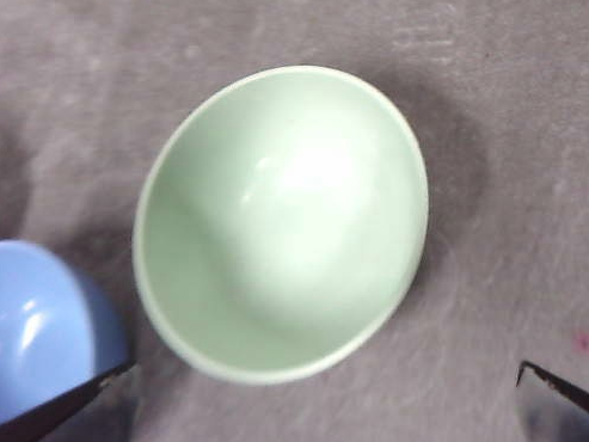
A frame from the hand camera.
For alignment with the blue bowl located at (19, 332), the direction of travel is left.
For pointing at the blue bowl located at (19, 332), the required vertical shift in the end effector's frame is down.
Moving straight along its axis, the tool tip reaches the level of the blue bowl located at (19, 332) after 179 millimetres.
